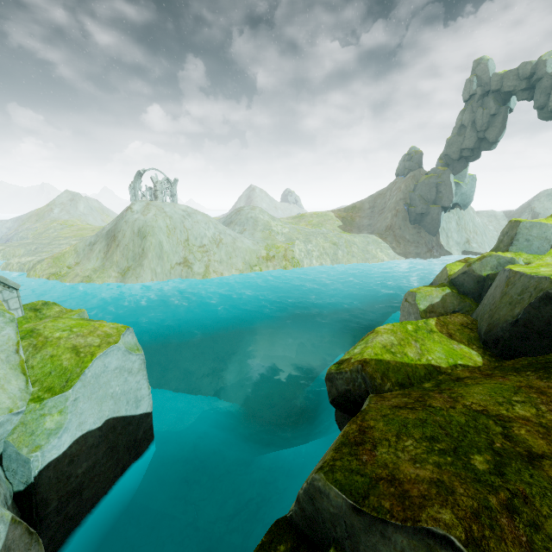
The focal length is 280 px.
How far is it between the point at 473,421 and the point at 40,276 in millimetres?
41532

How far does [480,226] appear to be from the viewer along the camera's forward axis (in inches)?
2279

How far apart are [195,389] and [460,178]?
174 ft

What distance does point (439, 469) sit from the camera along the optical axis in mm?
3713

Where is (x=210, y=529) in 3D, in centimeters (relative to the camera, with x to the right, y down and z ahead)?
(-226, 867, 945)

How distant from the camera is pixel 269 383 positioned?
24031mm

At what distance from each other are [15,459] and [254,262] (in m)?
31.1

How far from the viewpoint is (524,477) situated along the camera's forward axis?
3.50m

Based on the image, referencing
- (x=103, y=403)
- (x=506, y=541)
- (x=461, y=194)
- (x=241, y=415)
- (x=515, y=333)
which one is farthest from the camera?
(x=461, y=194)

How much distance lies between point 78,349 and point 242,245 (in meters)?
29.5

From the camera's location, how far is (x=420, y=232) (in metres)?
47.8

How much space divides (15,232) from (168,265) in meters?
55.1

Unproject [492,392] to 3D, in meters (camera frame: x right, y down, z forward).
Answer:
(4.39, 2.35, 5.58)

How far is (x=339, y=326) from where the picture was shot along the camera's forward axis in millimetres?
33906

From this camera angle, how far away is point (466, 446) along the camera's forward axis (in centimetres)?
409

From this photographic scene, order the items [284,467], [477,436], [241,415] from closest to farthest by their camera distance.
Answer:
[477,436]
[284,467]
[241,415]

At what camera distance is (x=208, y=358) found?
26312 mm

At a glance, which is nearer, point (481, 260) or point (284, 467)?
point (284, 467)

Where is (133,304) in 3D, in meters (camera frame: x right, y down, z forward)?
(-14.99, 3.03, 28.98)

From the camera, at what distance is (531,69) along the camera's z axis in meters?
36.9

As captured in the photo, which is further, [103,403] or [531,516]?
[103,403]

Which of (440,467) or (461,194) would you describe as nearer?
(440,467)

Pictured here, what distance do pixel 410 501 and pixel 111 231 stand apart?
37315mm
